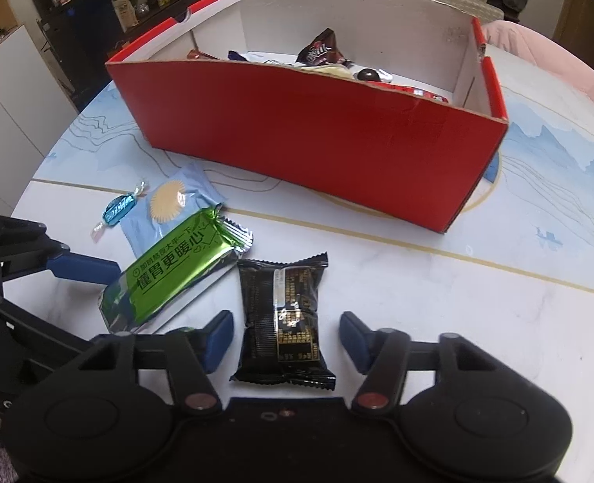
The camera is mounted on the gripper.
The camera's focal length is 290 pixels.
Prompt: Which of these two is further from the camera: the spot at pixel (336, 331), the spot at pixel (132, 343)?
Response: the spot at pixel (336, 331)

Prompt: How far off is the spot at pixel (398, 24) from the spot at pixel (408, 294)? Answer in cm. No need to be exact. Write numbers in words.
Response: twenty-eight centimetres

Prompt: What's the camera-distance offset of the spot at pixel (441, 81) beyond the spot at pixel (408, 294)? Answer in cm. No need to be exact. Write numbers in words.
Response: nine centimetres

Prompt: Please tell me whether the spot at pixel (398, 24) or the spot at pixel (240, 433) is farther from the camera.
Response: the spot at pixel (398, 24)

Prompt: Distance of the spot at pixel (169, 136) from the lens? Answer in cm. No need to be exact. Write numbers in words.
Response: twenty-three centimetres

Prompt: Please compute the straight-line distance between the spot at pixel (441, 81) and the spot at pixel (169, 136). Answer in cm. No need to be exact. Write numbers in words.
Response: thirty centimetres

